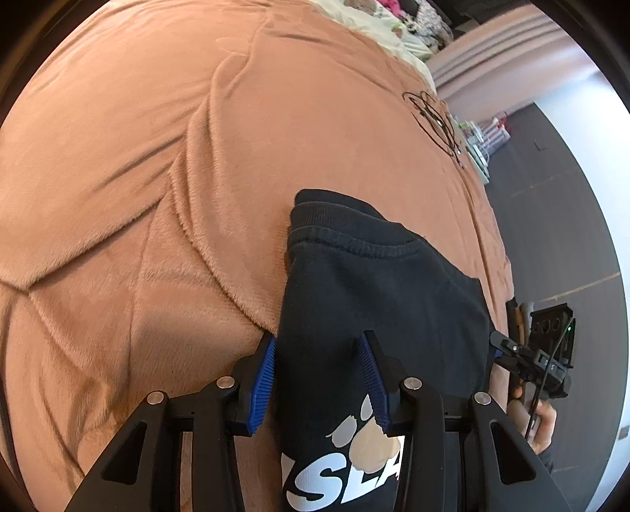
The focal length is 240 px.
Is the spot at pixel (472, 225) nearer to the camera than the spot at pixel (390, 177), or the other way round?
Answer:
the spot at pixel (390, 177)
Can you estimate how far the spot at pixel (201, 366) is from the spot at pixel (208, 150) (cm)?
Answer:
about 11.1 centimetres
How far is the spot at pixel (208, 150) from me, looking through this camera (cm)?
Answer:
about 11.4 centimetres
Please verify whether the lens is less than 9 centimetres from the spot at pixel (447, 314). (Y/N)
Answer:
N
